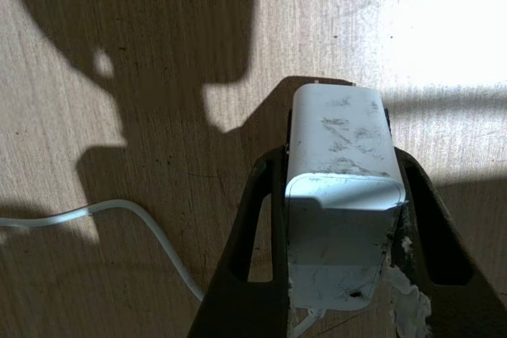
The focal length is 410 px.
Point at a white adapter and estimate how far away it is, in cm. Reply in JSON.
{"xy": [344, 189], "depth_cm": 9.8}
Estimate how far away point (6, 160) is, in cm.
15.7
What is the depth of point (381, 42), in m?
0.134
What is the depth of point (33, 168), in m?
0.158
